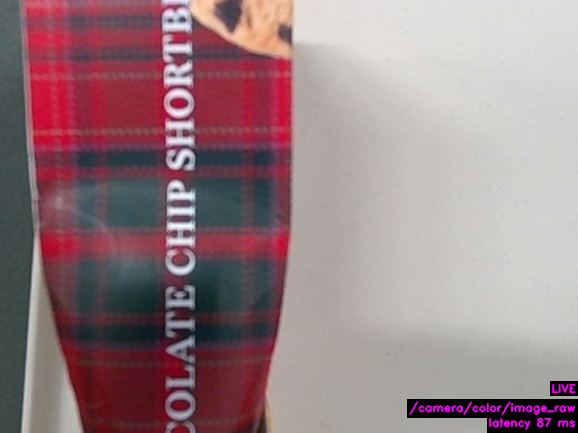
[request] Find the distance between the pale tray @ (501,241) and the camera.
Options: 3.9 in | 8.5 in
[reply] 8.5 in
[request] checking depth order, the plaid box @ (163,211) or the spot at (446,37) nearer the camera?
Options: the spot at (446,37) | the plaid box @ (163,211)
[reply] the plaid box @ (163,211)
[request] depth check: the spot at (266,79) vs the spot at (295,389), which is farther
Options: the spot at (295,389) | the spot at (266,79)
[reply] the spot at (295,389)
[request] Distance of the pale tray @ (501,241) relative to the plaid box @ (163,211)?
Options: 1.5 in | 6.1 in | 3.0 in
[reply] 6.1 in
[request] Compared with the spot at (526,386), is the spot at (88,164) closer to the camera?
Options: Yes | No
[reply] Yes
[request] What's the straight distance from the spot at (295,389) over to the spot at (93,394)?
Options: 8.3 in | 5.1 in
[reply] 5.1 in
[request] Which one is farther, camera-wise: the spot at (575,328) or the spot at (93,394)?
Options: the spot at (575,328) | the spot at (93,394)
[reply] the spot at (575,328)
